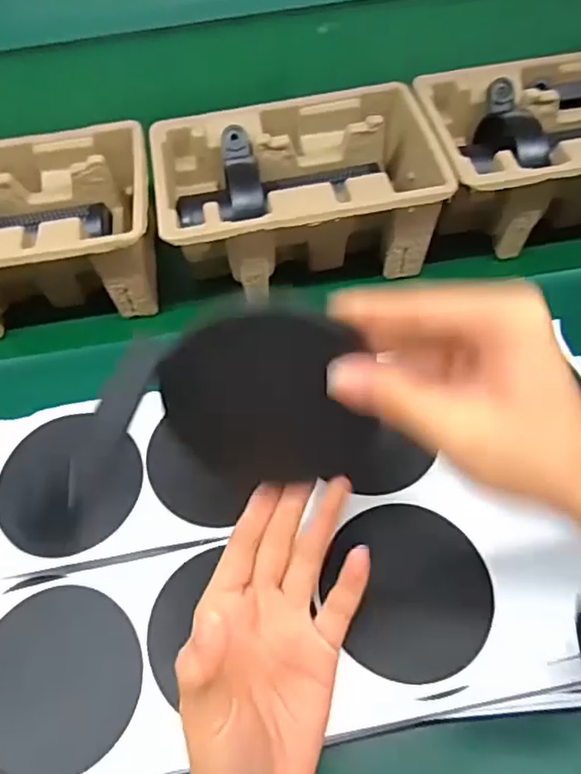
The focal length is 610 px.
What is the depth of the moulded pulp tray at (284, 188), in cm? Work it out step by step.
Edges: (156, 221), (455, 175)
Real size ≈ 26.0 cm
Apparent size = √((455 − 156)² + (221 − 175)²) = 303 px
Depth = focal length × real size / apparent size = 610 × 26.0 / 303 = 52.3 cm
